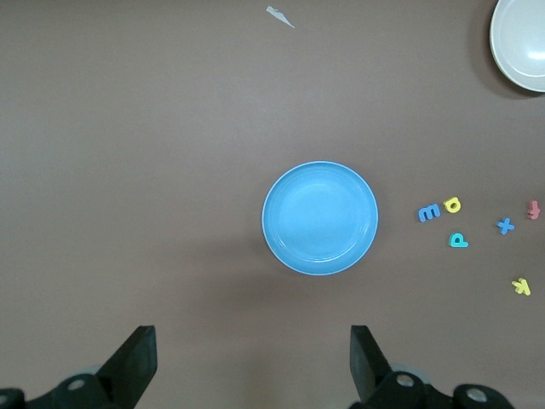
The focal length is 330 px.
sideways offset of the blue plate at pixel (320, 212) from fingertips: 8.9 cm to the right
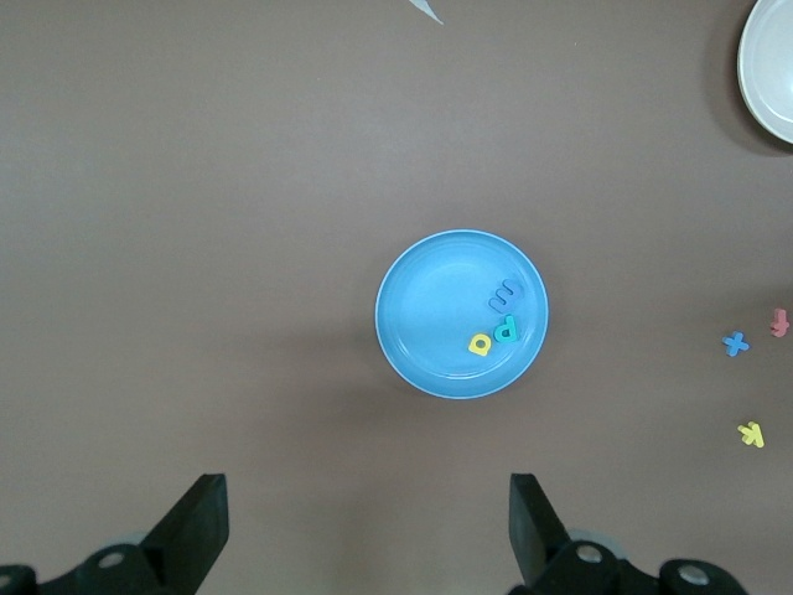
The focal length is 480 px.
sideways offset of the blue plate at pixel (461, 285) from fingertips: 8.1 cm to the right
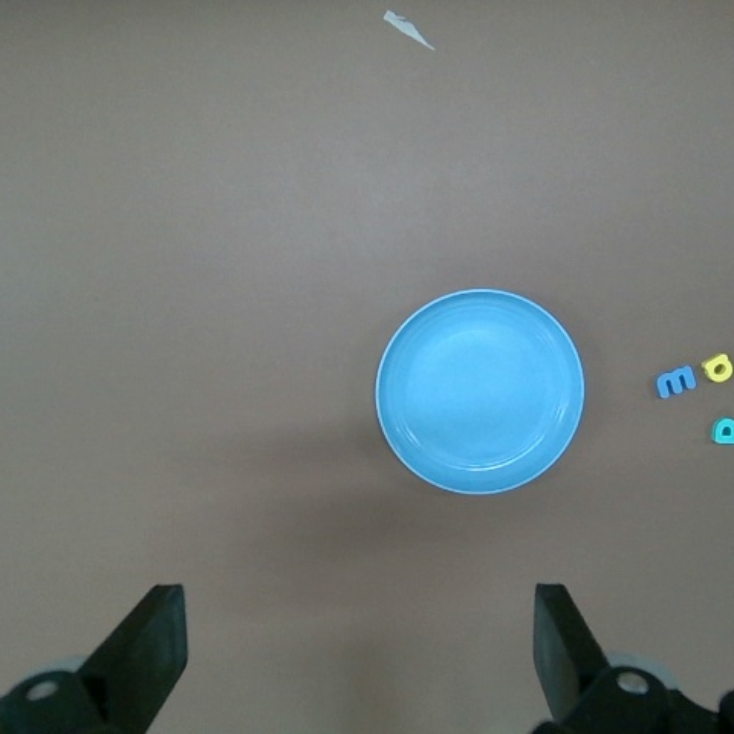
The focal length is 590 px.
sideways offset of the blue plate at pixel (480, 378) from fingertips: 8.9 cm to the right
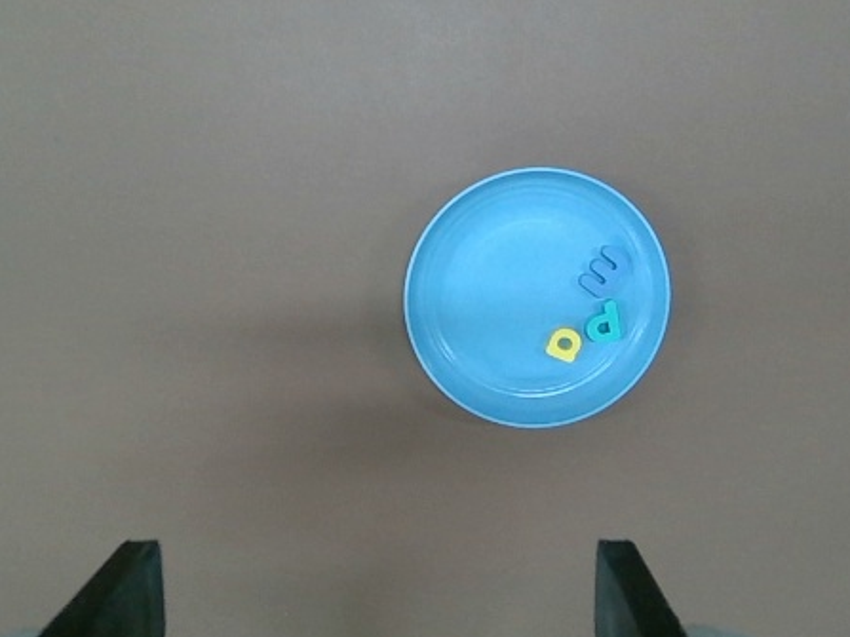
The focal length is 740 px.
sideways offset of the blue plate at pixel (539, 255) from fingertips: 9.4 cm to the right
